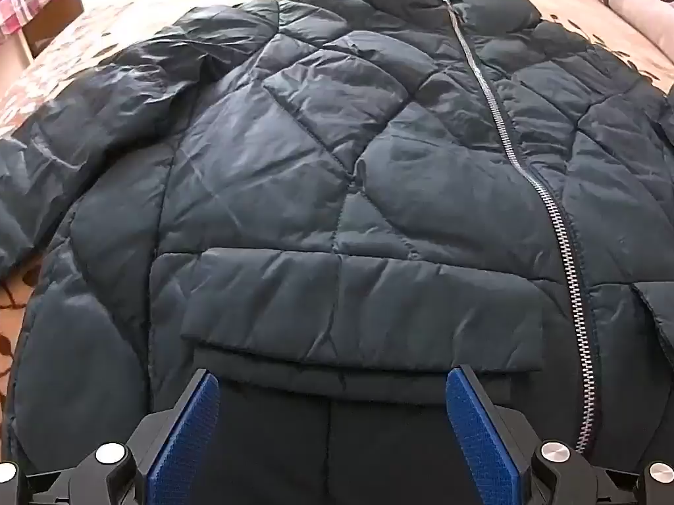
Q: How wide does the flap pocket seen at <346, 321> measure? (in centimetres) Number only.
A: 5.6
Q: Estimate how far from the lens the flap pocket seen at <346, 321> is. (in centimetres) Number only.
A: 14.9
